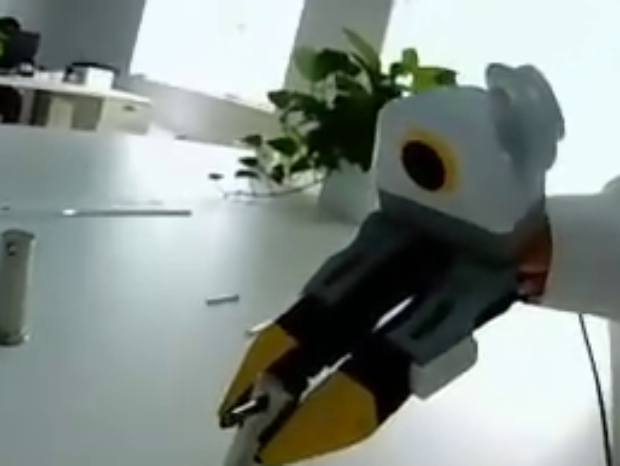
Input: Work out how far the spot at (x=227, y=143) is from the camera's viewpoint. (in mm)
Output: Estimated at 3550 mm.
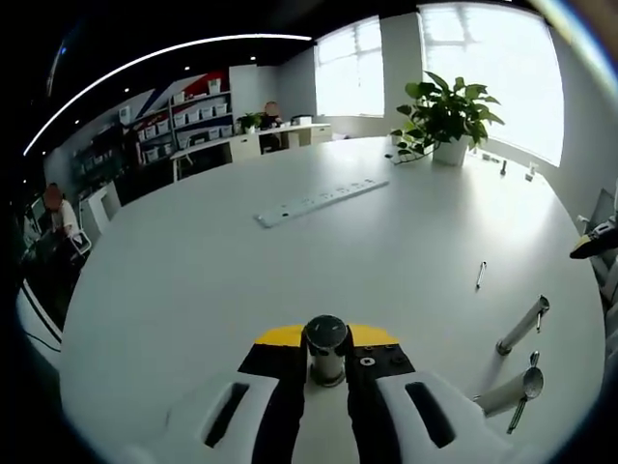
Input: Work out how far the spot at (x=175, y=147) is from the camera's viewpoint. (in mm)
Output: Estimated at 3489 mm.
